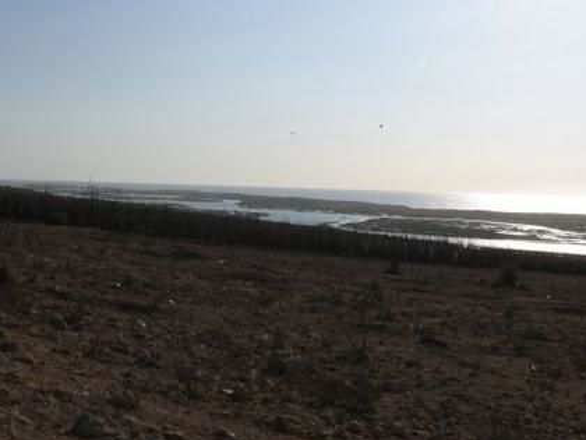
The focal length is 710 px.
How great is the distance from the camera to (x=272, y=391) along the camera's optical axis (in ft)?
26.7

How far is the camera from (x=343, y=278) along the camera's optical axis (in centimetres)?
2283

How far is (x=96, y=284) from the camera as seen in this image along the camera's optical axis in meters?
14.1

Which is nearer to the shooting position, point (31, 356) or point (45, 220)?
point (31, 356)

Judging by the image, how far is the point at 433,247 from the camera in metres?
37.2

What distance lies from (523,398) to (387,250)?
1103 inches

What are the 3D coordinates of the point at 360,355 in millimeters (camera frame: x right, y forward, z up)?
(969, 10180, -1938)

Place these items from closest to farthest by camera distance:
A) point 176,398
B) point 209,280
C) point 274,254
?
point 176,398, point 209,280, point 274,254

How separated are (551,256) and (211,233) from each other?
17845 millimetres

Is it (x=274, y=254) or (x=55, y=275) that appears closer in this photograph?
(x=55, y=275)

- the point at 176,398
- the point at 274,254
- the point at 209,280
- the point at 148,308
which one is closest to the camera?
the point at 176,398

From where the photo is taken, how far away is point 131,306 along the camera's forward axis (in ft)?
40.2

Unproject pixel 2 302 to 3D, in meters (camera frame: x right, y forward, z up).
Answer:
(-4.16, 10.27, -1.18)

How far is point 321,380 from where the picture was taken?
28.7 feet

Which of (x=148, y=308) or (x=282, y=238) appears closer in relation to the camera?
(x=148, y=308)

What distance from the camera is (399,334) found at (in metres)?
12.9

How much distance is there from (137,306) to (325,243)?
25649mm

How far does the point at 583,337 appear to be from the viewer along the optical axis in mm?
14159

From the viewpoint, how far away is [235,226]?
125ft

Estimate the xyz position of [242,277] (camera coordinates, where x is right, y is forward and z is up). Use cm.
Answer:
(-141, 1975, -159)

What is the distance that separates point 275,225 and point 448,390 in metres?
30.7

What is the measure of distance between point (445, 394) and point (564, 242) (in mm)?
59879

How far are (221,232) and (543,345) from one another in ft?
84.3
